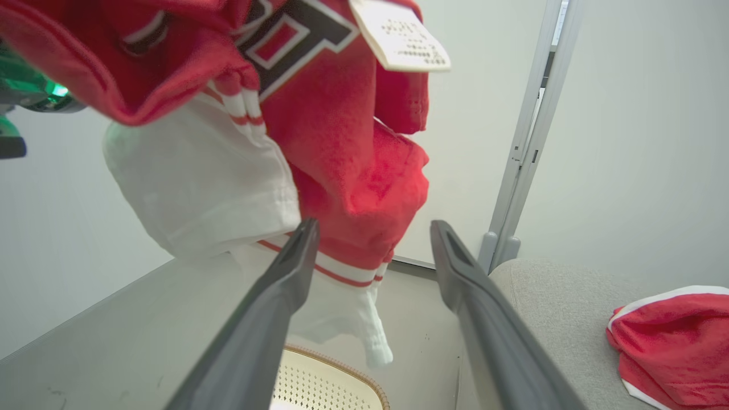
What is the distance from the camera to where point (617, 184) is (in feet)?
2.31

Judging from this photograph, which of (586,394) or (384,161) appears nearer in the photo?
(384,161)

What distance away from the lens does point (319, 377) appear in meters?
0.52

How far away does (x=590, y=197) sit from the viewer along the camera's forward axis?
0.73 meters

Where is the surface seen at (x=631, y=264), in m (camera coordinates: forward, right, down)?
(0.752, 0.754, 0.168)

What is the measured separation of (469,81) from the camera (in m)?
0.74

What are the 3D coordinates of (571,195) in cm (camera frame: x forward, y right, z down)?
(74.6, 56.9, -2.6)

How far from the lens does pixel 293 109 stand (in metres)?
0.10

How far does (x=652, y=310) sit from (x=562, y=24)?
0.67 metres

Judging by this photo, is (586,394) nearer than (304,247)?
No

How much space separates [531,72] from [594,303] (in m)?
0.57

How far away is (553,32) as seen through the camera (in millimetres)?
647

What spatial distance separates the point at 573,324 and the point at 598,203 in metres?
0.54

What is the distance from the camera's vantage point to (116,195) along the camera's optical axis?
67.9 cm

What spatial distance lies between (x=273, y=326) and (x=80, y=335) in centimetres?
97.5

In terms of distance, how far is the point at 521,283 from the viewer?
1.510 feet

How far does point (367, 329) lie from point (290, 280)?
8.4 centimetres

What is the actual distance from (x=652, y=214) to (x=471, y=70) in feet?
1.99

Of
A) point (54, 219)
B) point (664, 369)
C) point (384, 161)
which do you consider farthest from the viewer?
point (54, 219)

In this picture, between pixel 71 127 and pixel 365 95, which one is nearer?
pixel 365 95

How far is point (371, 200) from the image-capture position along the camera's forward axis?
0.380ft

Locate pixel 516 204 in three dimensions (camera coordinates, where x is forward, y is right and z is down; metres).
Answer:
(0.802, 0.445, -0.001)

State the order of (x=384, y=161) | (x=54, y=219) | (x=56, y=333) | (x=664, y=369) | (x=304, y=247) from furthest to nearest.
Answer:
(x=56, y=333)
(x=54, y=219)
(x=664, y=369)
(x=384, y=161)
(x=304, y=247)
